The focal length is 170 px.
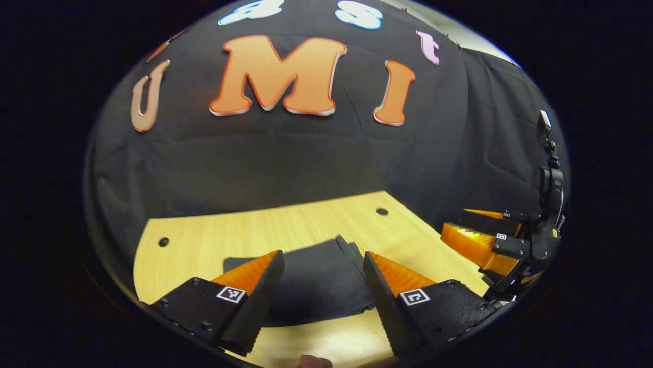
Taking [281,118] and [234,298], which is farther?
[281,118]

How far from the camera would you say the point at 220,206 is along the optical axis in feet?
1.686

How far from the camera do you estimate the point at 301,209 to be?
0.637 metres

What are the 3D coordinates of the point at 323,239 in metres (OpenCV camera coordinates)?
(-0.008, 0.191, 0.504)

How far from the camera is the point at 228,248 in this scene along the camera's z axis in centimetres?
41.2

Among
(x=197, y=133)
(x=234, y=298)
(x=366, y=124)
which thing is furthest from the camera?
(x=366, y=124)

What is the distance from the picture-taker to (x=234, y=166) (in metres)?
0.467

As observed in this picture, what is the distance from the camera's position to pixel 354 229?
1.832 feet

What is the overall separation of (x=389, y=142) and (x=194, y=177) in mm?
765

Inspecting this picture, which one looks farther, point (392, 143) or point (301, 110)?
point (392, 143)

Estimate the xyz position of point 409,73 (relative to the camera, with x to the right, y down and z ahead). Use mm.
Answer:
(317, -491, 415)

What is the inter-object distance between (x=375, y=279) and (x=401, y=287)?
27 mm

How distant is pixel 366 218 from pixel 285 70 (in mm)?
655

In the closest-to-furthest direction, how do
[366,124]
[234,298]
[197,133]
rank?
[234,298], [197,133], [366,124]

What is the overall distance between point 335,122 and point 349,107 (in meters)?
0.078

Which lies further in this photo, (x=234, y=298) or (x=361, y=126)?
(x=361, y=126)

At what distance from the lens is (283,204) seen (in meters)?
0.621

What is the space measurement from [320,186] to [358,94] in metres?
0.416

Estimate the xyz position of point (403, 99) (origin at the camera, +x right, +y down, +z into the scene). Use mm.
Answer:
(295, -378, 485)

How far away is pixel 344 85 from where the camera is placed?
0.424 meters

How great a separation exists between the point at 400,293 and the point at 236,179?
1.819 feet

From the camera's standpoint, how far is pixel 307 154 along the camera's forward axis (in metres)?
0.545

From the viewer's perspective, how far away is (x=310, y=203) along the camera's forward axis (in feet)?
2.212
